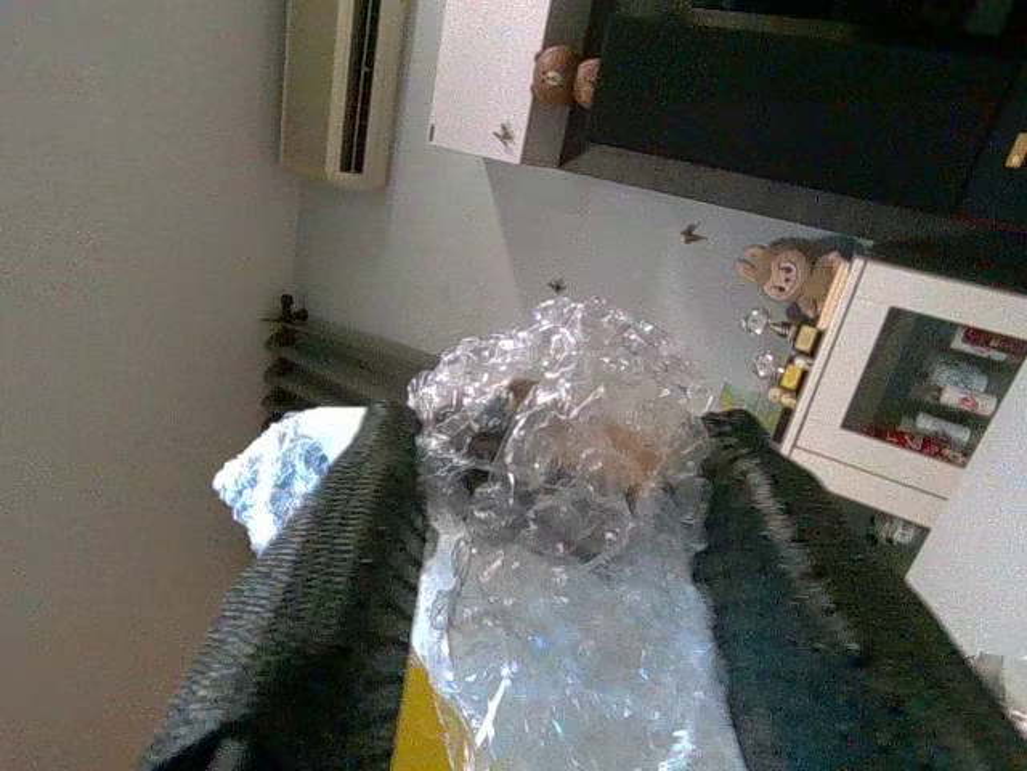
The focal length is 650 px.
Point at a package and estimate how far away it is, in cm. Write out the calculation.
Location: (565, 638)
Edge pixels: (435, 553), (702, 529)
Apparent size = √((702 - 435)² + (553 - 529)²) = 268 px
Real size ≈ 3.7 cm
Distance from the camera = focal length × real size / apparent size = 650 × 3.7 / 268 = 9.0 cm
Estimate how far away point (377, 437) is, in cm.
8.6
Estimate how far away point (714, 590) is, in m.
0.083
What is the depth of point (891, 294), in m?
0.994
